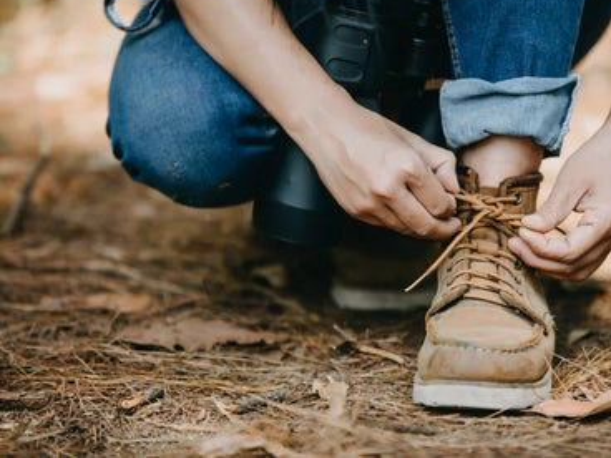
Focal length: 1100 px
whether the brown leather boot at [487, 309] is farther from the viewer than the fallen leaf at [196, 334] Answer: No
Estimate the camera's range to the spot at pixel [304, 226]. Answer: 99.7 centimeters
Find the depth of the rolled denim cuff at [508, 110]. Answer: 90.9 centimeters
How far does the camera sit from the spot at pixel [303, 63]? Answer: 90.0 centimeters
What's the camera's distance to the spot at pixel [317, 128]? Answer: 89.8 centimeters
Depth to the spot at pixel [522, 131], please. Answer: 90.8 centimeters
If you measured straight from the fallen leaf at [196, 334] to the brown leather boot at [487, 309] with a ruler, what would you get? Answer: 29.7 centimeters
